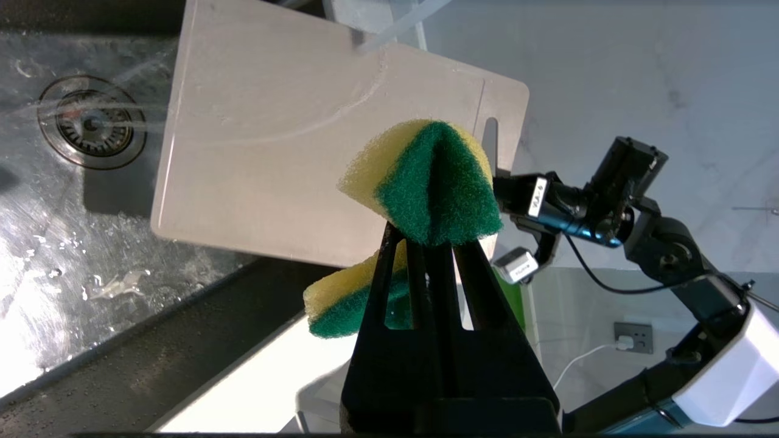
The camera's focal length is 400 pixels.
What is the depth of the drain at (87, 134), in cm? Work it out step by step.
Real size ≈ 11.9 cm
Endpoints: (78, 164), (105, 80)
Size in pixels = √((105 − 78)² + (164 − 80)²) = 88 px
Distance = focal length × real size / size in pixels = 400 × 11.9 / 88 = 54.1 cm
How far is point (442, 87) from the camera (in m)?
0.44
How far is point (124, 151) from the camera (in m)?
0.54
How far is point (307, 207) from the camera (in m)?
0.42
